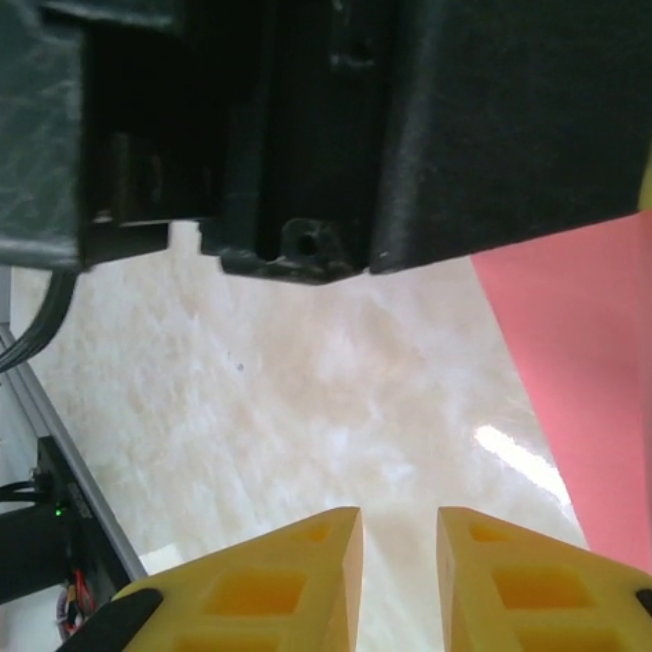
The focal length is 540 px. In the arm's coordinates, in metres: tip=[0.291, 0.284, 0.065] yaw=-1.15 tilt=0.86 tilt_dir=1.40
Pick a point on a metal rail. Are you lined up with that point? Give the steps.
Metal rail: pixel (76, 461)
Spot straight below the gripper: (553, 468)
Error right in the image ≈ -0.394 m
Error up in the image ≈ -0.069 m
Image right, in the arm's axes = (cos(yaw), sin(yaw)) = (cos(-1.15), sin(-1.15)) = (0.408, -0.913)
Image up, in the arm's axes = (-sin(yaw), cos(yaw)) = (0.913, 0.408)
Move = error right * image right + error up * image up = -0.394 * (0.408, -0.913) + (-0.069) * (0.913, 0.408) = (-0.224, 0.332) m
Goal = tip + move = (0.291, 0.284) + (-0.224, 0.332) = (0.067, 0.616) m
Length of the move = sqrt((-0.224)^2 + 0.332^2) = 0.400 m
Lined up (within 0.02 m)? 0.400 >= 0.02, so no
